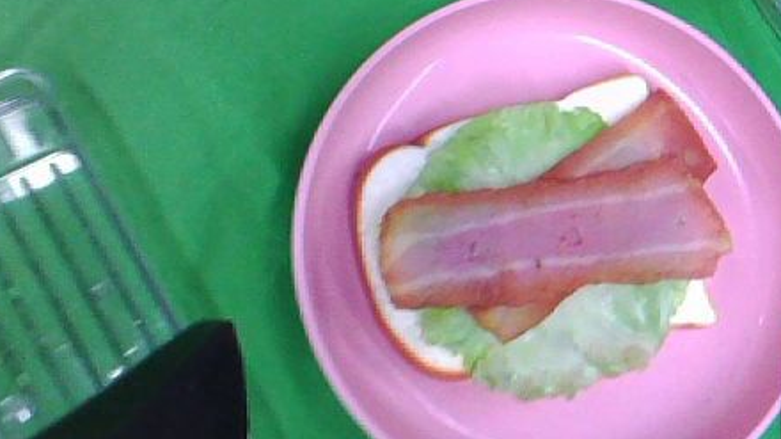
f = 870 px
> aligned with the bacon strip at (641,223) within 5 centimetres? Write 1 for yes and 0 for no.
0
